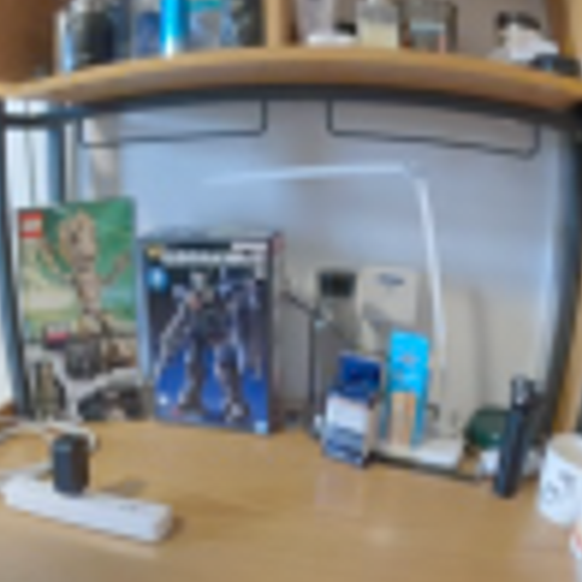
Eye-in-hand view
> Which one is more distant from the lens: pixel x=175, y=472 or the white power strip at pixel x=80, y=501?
pixel x=175, y=472
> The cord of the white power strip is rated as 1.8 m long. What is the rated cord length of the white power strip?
The white power strip's cord is rated as 1.8 m long.
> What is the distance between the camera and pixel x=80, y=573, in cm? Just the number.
45.1
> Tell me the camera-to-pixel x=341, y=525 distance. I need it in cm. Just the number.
56.4
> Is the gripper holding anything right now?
No, nothing that can be seen.
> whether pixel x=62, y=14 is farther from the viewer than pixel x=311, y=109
no
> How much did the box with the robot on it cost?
Can't tell from the photo.
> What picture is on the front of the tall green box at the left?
It shows a tan, tree-like figure with its arms spread against a green background.
